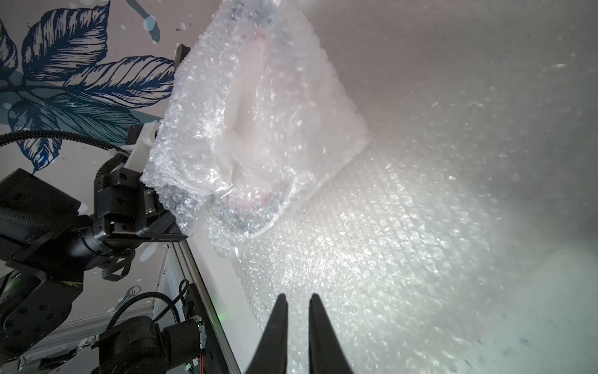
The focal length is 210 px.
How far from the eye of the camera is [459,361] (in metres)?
0.146

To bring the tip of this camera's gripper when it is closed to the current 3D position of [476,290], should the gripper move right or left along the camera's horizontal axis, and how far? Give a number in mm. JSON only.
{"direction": "right", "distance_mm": 123}

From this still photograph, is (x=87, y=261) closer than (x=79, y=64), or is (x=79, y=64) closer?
(x=87, y=261)

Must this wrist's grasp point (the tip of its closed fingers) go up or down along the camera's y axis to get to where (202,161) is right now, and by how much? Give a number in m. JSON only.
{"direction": "up", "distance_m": 0.066}

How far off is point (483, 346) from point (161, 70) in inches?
25.11

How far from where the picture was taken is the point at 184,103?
14.7 centimetres

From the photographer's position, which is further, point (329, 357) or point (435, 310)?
point (435, 310)

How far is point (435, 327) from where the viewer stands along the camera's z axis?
0.157 metres

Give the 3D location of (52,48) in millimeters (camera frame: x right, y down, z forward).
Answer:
(-430, -224, 369)

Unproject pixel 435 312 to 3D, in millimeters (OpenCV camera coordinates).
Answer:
(105, 89, 158)

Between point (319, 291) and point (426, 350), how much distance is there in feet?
0.342

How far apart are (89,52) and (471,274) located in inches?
25.28

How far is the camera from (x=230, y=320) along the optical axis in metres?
0.355

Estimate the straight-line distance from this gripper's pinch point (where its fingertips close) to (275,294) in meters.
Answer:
0.207

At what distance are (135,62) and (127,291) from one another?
578mm

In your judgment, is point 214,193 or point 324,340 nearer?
point 324,340

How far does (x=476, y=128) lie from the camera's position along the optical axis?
0.499 feet

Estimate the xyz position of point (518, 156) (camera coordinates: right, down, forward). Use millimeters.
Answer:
(144, -17, 136)

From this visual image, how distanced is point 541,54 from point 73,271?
0.430 metres

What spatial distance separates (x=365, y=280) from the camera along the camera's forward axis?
197mm

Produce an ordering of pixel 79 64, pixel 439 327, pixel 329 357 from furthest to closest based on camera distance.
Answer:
pixel 79 64 > pixel 439 327 > pixel 329 357

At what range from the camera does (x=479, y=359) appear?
0.458 feet

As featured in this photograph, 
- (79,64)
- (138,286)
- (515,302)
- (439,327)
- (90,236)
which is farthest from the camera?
(138,286)

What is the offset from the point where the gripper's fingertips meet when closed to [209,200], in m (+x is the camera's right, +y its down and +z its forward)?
(-0.071, -0.039, 0.074)

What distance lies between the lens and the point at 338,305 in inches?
8.45

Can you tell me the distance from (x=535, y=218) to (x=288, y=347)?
10.26 inches

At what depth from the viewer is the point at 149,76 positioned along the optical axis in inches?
18.19
